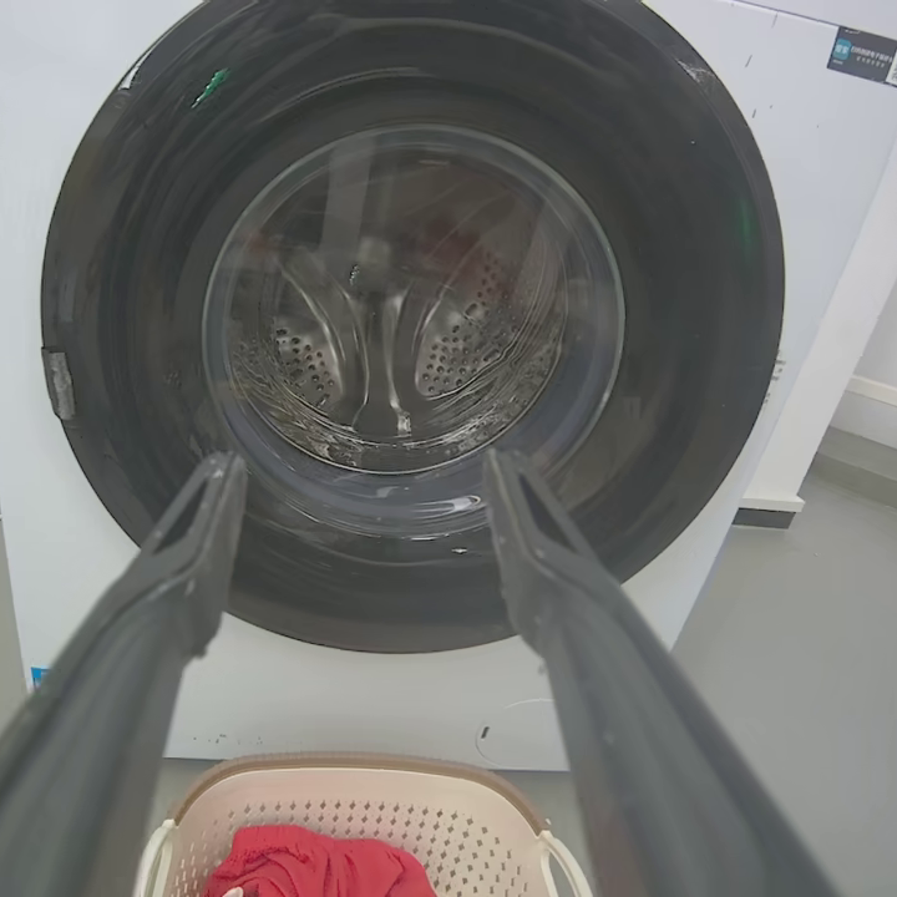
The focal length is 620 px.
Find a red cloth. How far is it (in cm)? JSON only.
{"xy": [288, 861], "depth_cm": 48.1}
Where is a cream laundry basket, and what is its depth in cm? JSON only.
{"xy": [444, 811], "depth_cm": 53.5}
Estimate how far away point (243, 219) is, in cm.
41.1
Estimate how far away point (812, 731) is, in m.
0.807
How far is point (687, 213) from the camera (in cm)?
38.4
